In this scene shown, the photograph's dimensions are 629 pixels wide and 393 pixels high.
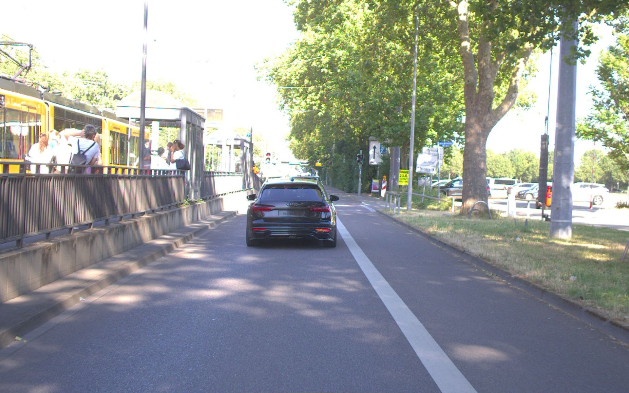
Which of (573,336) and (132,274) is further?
(132,274)

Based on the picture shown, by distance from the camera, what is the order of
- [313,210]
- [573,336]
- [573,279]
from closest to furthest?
[573,336] < [573,279] < [313,210]

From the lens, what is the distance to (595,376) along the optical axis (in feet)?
28.2

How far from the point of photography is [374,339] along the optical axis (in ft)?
33.5

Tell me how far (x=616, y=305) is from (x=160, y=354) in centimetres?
519

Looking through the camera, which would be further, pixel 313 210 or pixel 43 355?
pixel 313 210

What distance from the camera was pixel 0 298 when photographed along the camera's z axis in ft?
36.3

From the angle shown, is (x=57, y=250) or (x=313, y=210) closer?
(x=57, y=250)

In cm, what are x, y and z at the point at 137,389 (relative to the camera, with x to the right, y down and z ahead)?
(-123, 138, 790)

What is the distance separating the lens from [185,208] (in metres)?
26.8

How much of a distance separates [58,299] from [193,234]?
41.1 feet

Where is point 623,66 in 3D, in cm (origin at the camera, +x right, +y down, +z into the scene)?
(1706, -685, 6149)

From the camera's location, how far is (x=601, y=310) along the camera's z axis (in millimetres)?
11667

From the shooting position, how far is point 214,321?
37.6 feet

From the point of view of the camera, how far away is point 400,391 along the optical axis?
7943mm

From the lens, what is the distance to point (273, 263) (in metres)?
18.7

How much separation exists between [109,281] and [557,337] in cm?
631

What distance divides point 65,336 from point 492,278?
812 cm

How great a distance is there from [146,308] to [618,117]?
50954 mm

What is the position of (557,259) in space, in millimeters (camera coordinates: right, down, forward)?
(4055, 1104, 18607)

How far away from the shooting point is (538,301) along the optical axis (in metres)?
13.7

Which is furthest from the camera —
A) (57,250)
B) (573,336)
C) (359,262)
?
(359,262)

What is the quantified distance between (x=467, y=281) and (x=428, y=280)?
551 millimetres
